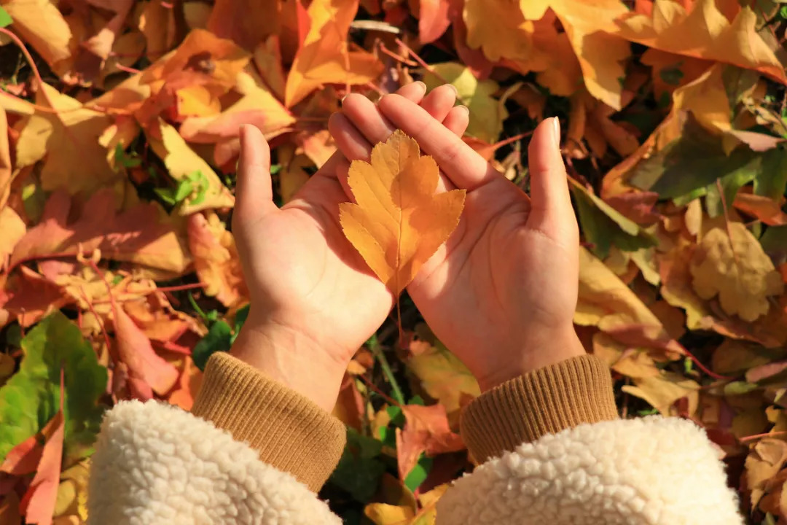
camera range to the yellow leaf at (397, 211)	557 millimetres
the tan ribbed cuff at (538, 405) or the point at (702, 286) in front	The tan ribbed cuff at (538, 405)
depth to the point at (153, 426)	515 millimetres
the point at (393, 393) depth (from camera)	700 millimetres
distance from camera to the point at (111, 36)	704 millimetres
